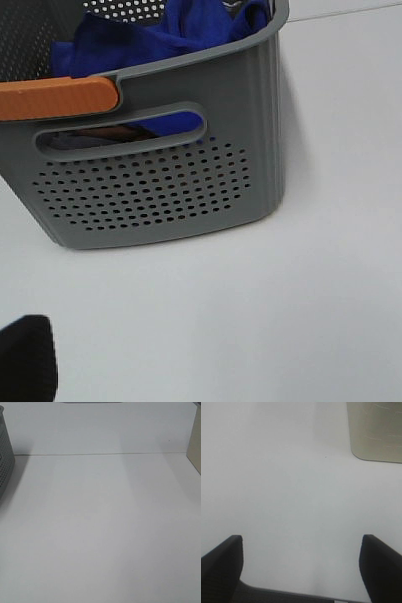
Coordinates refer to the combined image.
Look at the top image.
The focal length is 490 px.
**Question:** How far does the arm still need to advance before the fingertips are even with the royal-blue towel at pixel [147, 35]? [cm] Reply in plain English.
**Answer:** Projected onto the approach axis, the distance from the fingertips to the royal-blue towel at pixel [147, 35] comes to 42.3 centimetres.

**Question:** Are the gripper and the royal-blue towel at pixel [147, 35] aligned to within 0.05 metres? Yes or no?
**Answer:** no

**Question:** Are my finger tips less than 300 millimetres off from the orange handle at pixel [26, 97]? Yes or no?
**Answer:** yes

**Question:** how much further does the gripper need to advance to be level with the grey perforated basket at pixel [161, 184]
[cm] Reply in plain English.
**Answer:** The along-axis distance from the fingertips to the grey perforated basket at pixel [161, 184] works out to 28.0 centimetres.

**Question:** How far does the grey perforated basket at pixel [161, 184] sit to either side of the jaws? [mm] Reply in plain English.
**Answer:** Lining my fingers up with the grey perforated basket at pixel [161, 184] takes a sideways move of 66 millimetres to the left.

